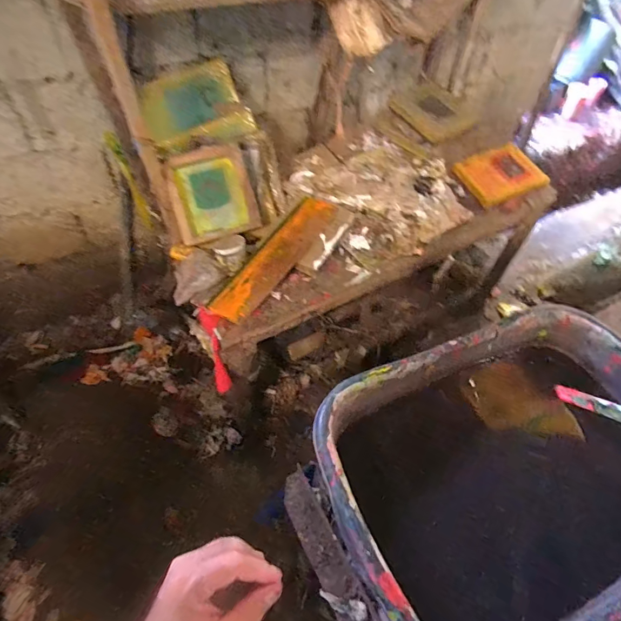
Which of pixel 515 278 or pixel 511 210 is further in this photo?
pixel 515 278

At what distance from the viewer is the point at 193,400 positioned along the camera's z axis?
1.717 metres

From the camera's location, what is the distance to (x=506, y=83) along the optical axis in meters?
2.126

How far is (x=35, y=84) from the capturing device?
1359 mm

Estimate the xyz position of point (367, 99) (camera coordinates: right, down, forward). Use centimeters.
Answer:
(25.2, -92.7, 180.7)

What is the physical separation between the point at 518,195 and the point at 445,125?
437 mm

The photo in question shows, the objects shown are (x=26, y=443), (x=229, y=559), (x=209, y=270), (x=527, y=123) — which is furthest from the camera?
(x=527, y=123)

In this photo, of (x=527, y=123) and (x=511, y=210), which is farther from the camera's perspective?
(x=527, y=123)

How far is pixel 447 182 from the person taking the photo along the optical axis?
1497mm

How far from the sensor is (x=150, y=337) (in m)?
1.849

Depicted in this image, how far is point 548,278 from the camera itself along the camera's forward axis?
2121mm

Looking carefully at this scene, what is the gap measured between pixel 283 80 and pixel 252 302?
3.521 feet

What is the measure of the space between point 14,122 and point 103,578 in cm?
159.0

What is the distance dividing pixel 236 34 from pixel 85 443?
5.454 ft

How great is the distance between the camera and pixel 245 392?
1.647 meters

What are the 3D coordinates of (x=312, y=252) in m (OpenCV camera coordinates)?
(0.007, -0.174, 1.229)

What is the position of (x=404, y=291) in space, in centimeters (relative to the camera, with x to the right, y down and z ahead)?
(43.7, -8.8, 191.7)

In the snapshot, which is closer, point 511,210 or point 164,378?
point 511,210

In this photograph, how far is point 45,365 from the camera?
1914 mm

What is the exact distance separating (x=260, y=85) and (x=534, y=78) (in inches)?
61.89

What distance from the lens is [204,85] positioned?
141.0 cm

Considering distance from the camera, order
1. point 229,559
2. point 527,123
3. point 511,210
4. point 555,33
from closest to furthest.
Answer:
1. point 229,559
2. point 511,210
3. point 555,33
4. point 527,123

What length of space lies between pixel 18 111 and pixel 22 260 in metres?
0.648
